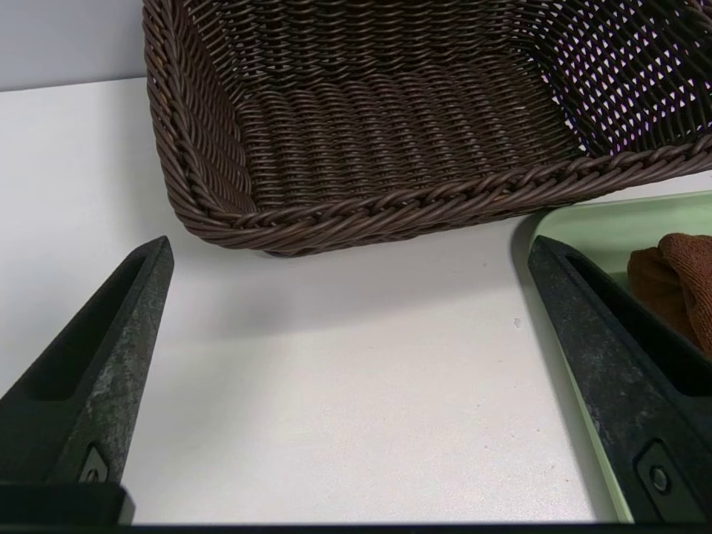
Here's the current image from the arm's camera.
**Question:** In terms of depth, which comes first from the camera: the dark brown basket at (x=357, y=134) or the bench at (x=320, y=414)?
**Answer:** The bench.

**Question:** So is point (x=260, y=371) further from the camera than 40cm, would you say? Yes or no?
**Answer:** No.

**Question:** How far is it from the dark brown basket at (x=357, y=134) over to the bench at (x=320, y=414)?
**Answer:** 18.8cm.

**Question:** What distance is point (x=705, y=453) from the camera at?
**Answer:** 7.1cm.

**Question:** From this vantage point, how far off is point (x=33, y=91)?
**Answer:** 34.3cm.

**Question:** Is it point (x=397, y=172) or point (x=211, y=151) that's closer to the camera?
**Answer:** Point (x=211, y=151).

